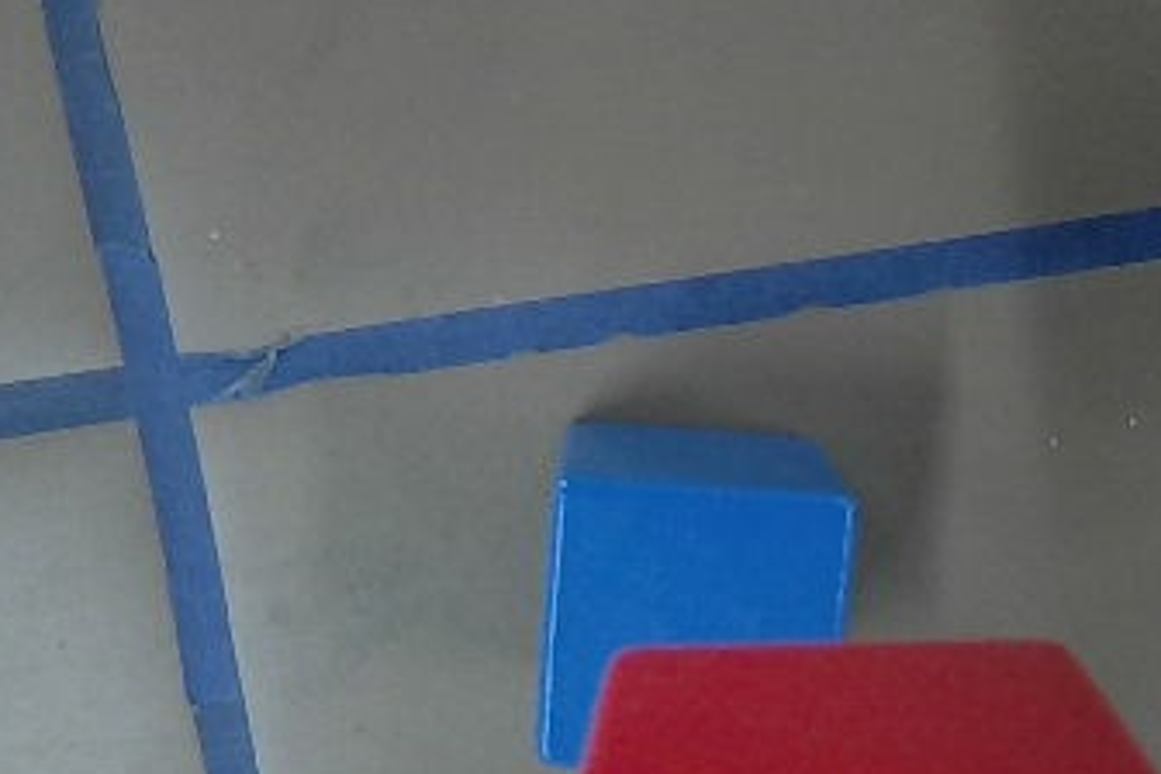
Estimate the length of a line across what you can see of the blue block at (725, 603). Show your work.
True size ≈ 4.8 cm
Endpoints: (549, 591), (845, 612)
Apparent size = √((845 - 549)² + (612 - 591)²) = 297 px
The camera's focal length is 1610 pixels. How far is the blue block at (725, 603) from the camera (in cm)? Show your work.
Distance = focal length × true size / apparent size = 1610 × 4.8 / 297 = 26.0 cm
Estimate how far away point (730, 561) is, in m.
0.260
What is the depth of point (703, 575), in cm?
26.1
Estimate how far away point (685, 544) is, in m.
0.260
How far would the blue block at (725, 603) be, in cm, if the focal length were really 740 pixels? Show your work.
Distance = focal length × true size / apparent size = 740 × 4.8 / 297 = 12.0 cm
